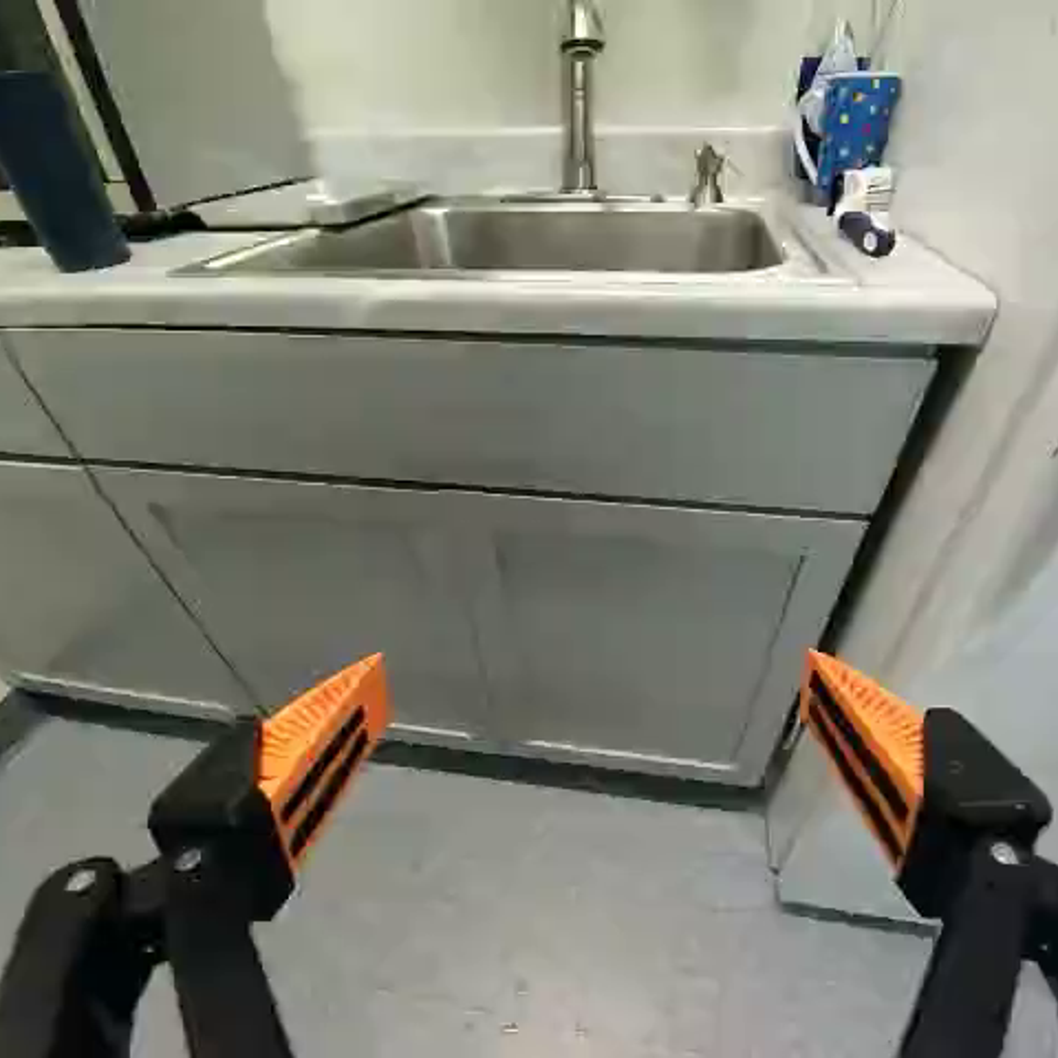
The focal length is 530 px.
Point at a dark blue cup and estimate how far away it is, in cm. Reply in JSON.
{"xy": [49, 175], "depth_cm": 48.1}
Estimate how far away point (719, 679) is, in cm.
71.6
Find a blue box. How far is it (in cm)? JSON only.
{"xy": [858, 131], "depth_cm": 66.0}
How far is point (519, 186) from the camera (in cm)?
89.3
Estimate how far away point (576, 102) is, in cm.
73.1
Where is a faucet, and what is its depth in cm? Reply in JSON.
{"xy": [583, 100], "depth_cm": 73.1}
